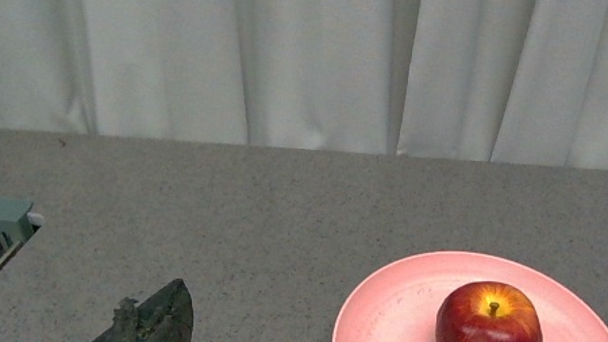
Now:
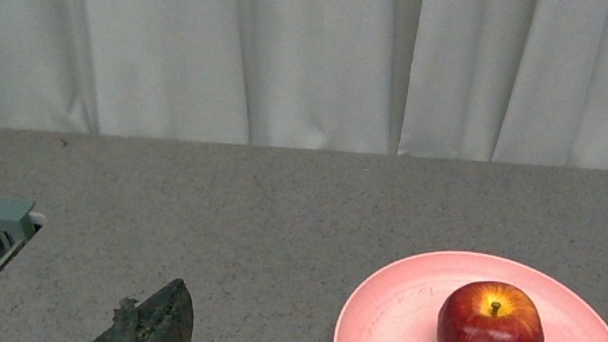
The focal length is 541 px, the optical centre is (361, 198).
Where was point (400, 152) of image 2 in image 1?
[399, 152]
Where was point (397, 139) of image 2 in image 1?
[396, 140]
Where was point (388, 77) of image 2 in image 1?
[386, 77]
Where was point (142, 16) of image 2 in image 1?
[140, 17]
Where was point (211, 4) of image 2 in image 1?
[209, 5]
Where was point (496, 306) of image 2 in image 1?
[494, 306]
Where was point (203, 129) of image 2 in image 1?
[201, 129]
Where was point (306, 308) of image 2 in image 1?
[304, 309]
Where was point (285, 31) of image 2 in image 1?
[284, 32]
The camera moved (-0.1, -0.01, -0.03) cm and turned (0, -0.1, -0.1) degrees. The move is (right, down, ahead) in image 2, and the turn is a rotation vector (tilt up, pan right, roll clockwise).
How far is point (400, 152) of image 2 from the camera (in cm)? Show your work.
In image 1: (399, 152)
Lens distortion: small
Without the rotation = (399, 152) rotated by (0, 0.1, 0.1) degrees = (400, 152)
Disparity in x = 400 - 400 = 0 px, too small to triangulate
Estimated depth: about 72.2 cm
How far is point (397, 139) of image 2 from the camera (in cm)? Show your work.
In image 1: (396, 140)
Lens distortion: small
Without the rotation = (396, 140) rotated by (0, 0.1, 0.1) degrees = (397, 140)
Disparity in y = 140 - 139 = 1 px, too small to triangulate
Estimated depth: about 72.2 cm
